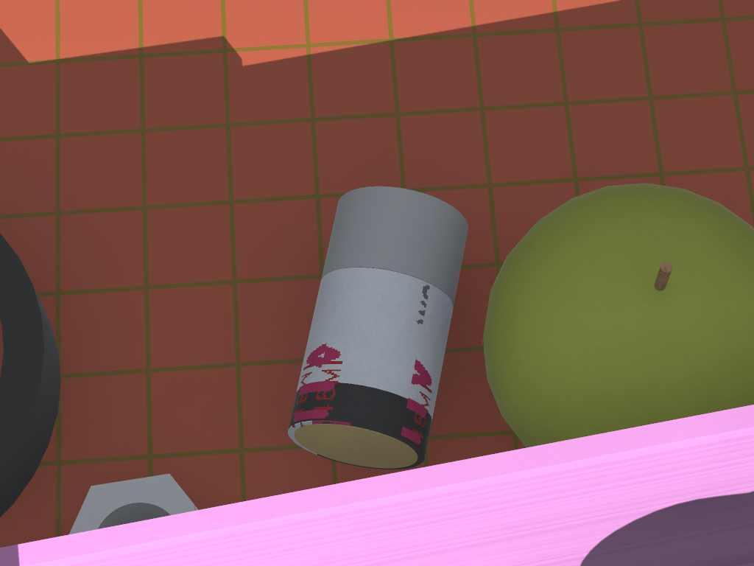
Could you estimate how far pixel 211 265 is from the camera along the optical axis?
0.472 m

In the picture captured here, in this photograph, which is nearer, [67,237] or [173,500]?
[173,500]

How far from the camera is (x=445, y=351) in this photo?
18.20 inches

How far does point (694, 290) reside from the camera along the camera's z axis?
1.300 ft

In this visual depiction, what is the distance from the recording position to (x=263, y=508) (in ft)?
1.061

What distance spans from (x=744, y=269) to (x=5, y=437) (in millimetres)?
173

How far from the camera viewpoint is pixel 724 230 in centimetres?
40.7

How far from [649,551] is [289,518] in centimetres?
11.2

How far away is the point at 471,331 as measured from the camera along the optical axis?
464 mm

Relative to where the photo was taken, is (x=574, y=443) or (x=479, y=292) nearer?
(x=574, y=443)

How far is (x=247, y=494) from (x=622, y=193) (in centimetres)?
11.7

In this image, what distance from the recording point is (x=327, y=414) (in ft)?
1.388

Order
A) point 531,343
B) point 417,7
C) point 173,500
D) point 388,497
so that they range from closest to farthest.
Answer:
point 388,497
point 531,343
point 173,500
point 417,7

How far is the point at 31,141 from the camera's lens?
1.593 feet

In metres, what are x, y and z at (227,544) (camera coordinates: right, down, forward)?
(-0.027, 0.047, 0.332)

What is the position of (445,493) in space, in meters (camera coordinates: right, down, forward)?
(0.012, 0.038, 0.329)

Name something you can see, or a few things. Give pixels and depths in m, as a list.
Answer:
- battery (380, 329): 0.429 m

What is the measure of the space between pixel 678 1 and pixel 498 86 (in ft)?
0.183
